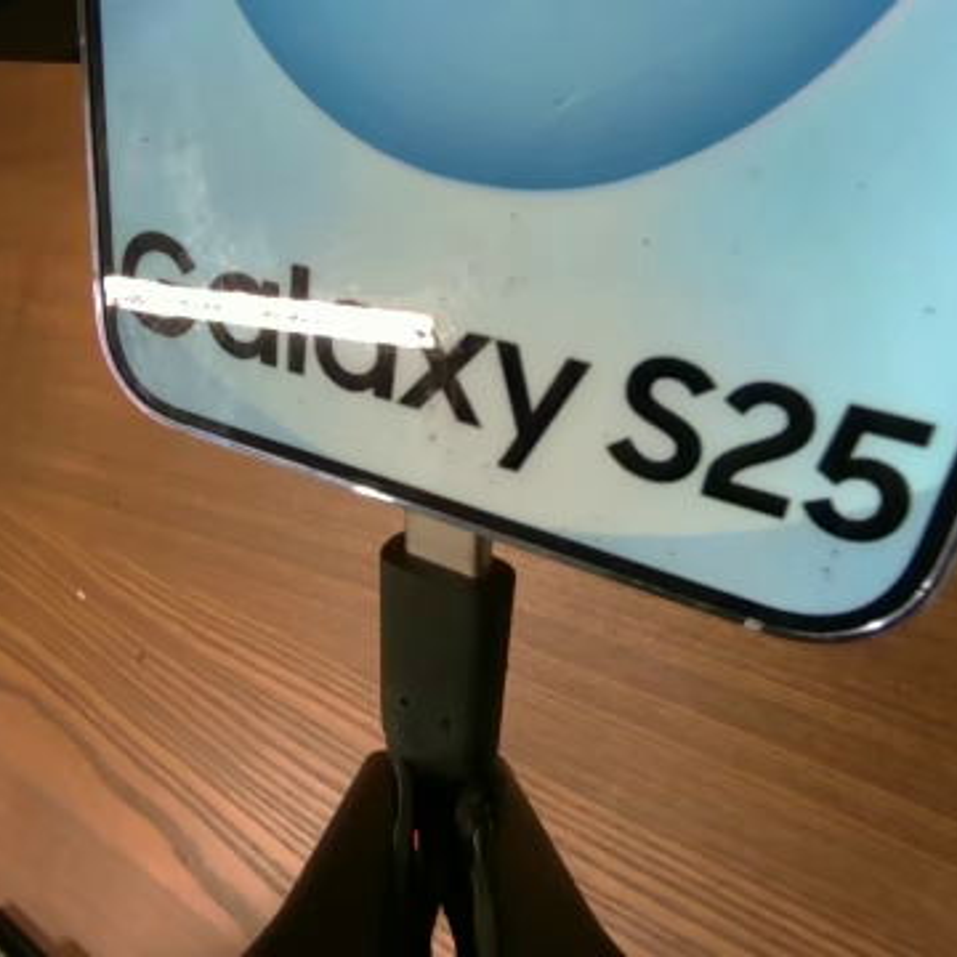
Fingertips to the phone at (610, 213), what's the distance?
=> 2.6 inches from the fingertips.
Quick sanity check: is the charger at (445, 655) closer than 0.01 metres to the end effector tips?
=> No.
